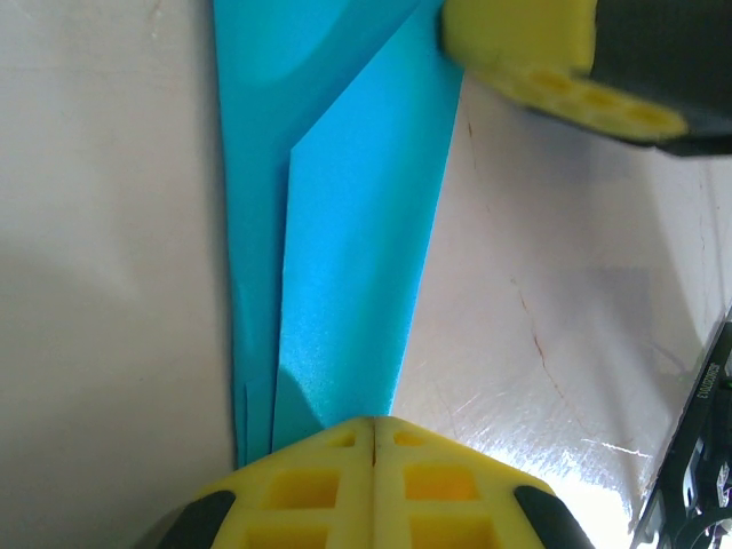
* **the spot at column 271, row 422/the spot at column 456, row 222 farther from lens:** spot at column 456, row 222
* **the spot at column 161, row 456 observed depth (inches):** 2.8
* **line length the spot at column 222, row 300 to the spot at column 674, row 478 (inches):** 11.0
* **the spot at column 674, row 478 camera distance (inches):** 9.7
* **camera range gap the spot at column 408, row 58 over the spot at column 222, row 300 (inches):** 1.1
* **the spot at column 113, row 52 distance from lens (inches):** 2.6
